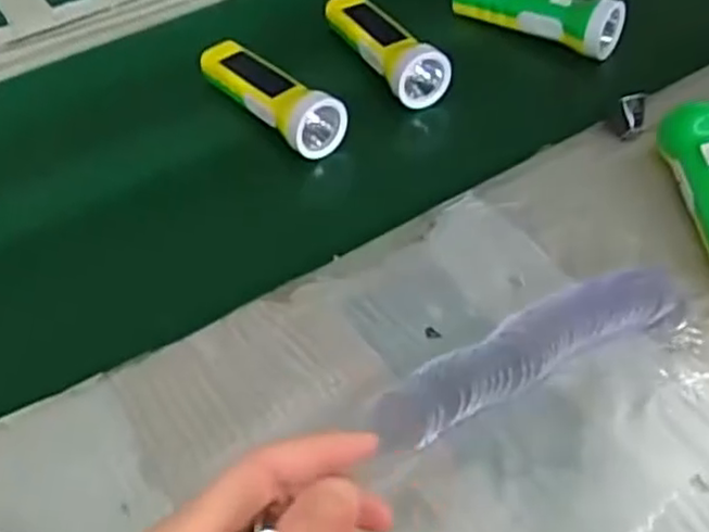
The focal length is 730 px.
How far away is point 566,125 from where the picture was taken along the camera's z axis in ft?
2.376

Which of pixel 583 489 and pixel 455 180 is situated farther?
pixel 455 180

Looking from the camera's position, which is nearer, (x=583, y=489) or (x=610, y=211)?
(x=583, y=489)

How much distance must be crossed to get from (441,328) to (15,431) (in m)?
0.279

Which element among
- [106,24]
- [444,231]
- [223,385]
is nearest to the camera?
[223,385]

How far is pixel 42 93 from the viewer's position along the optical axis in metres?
0.748

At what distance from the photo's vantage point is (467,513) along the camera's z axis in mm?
411

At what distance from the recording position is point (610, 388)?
452 millimetres

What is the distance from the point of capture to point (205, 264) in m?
0.585

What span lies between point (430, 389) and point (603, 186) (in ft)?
0.784

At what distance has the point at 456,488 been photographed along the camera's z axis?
0.421 meters

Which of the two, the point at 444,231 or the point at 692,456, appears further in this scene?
the point at 444,231

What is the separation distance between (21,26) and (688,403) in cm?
74.4

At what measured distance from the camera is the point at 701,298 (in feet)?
1.624

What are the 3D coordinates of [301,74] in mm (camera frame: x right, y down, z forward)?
(-52, -189, 718)

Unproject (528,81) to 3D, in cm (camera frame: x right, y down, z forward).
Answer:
(16.6, -17.6, 69.6)

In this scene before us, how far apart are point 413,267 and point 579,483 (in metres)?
0.190

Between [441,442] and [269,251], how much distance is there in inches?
9.27

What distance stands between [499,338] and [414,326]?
0.059 metres

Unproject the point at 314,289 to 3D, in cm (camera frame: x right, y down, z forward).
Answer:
(-2.9, 1.7, 52.4)

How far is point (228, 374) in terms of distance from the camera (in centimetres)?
47.3

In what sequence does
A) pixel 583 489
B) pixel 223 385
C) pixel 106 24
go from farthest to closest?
pixel 106 24 > pixel 223 385 > pixel 583 489

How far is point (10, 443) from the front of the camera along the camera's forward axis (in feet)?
1.475
